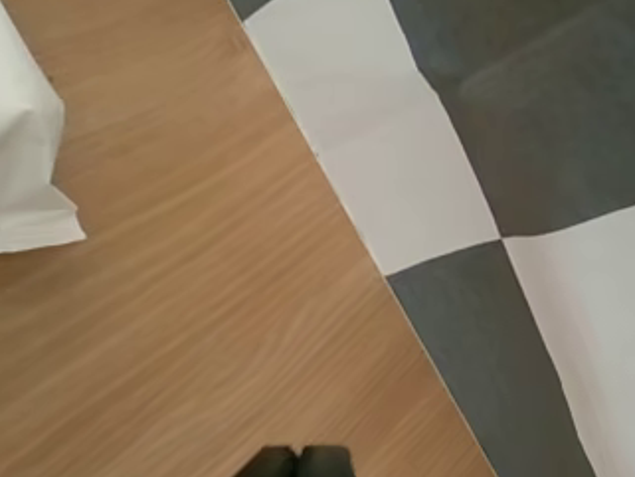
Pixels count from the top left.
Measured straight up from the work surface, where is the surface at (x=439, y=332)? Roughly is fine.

Roughly 17 millimetres

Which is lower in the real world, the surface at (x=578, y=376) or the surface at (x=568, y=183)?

The surface at (x=578, y=376)

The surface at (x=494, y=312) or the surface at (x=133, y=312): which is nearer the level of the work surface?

The surface at (x=133, y=312)

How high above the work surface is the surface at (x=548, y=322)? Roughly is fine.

Roughly 95 millimetres

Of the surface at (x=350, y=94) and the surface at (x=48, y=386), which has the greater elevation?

The surface at (x=350, y=94)

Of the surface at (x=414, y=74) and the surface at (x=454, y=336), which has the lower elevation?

The surface at (x=454, y=336)

